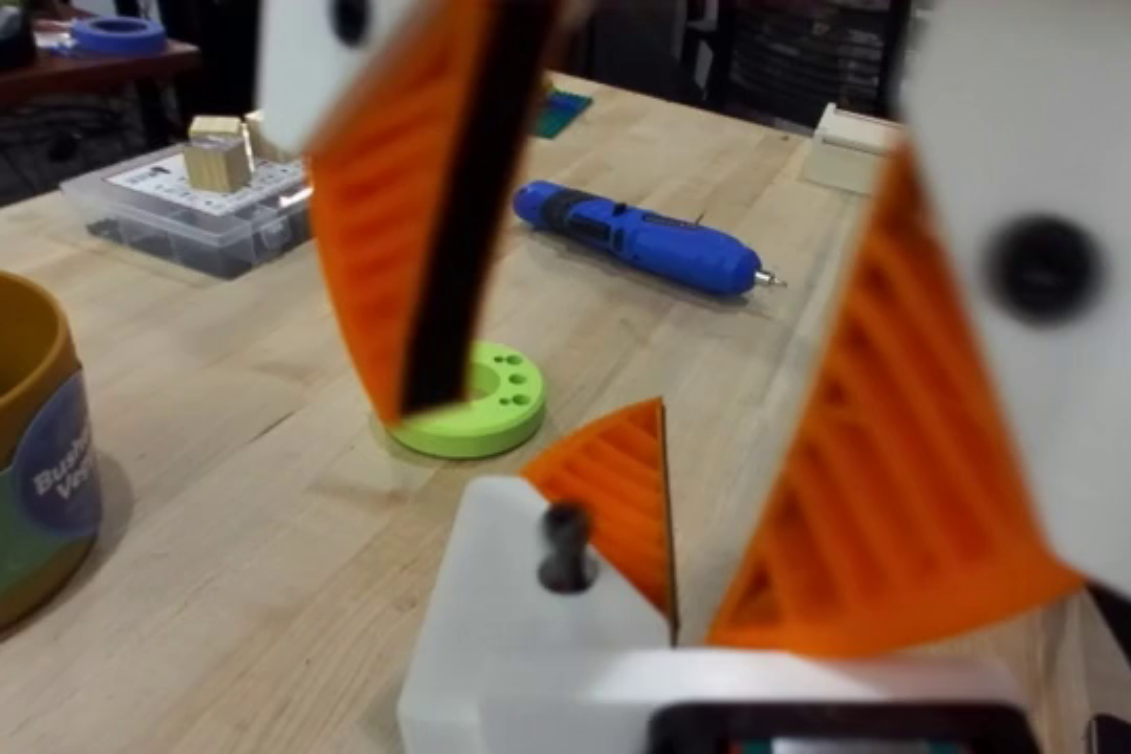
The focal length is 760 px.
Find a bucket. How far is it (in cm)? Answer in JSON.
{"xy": [38, 472], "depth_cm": 26.6}
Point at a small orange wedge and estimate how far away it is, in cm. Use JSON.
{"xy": [610, 503], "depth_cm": 18.1}
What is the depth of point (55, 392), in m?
0.268
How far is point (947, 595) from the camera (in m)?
0.110
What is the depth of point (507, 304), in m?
0.526
